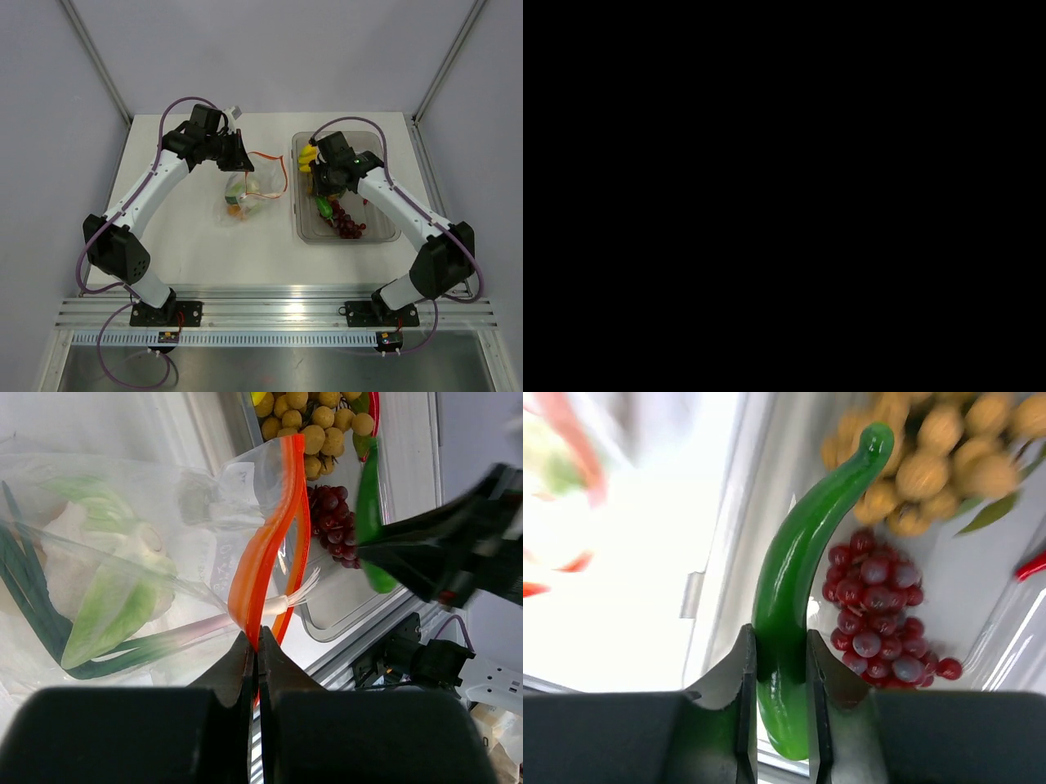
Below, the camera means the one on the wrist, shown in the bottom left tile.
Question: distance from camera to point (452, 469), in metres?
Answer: 0.665 metres

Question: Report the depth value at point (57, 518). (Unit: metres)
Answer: 0.286 metres

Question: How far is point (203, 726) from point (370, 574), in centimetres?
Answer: 31.2 centimetres

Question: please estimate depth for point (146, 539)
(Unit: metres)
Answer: 0.332 metres

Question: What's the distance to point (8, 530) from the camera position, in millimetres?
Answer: 267 millimetres

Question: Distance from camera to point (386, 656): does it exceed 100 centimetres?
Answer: nope

